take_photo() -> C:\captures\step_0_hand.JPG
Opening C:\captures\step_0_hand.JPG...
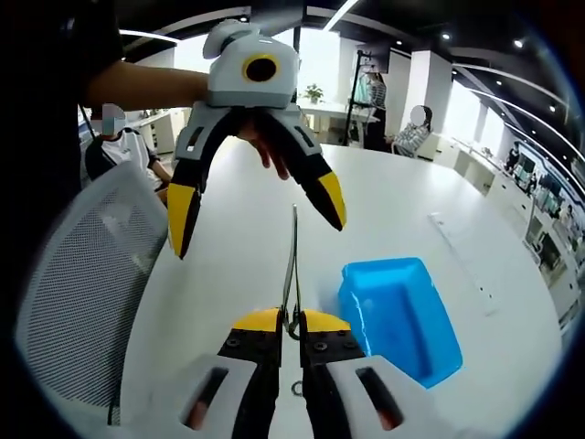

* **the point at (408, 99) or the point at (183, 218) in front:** point at (183, 218)
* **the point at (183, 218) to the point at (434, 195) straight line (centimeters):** 64.9
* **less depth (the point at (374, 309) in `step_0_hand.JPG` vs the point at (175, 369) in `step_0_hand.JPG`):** point at (175, 369) in `step_0_hand.JPG`
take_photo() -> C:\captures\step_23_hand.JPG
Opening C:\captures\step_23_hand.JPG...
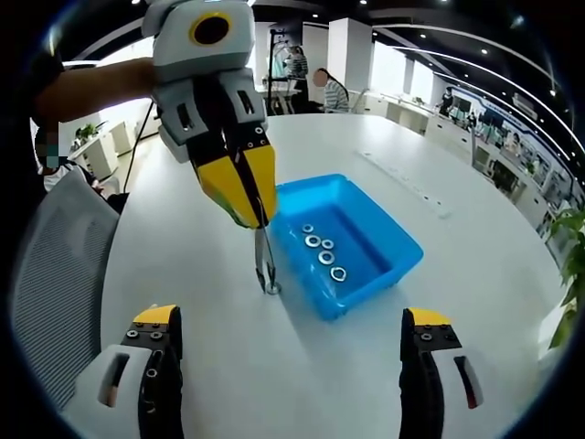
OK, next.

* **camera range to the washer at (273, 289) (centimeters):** 19.4
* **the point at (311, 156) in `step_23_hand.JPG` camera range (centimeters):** 43.0
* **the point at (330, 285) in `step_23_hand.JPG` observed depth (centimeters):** 19.7
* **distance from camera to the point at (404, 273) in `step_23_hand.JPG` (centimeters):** 15.3
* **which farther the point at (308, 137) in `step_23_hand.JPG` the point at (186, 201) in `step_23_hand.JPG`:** point at (308, 137) in `step_23_hand.JPG`
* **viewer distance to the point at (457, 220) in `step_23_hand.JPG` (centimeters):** 28.6
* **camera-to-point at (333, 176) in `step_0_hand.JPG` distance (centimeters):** 16.4
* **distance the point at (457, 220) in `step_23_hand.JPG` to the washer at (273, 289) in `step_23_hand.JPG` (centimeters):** 37.2
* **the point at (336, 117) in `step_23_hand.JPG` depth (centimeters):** 77.3
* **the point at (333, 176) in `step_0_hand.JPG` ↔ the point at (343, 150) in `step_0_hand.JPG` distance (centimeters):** 60.0
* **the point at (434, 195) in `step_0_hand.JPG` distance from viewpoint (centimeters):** 49.1
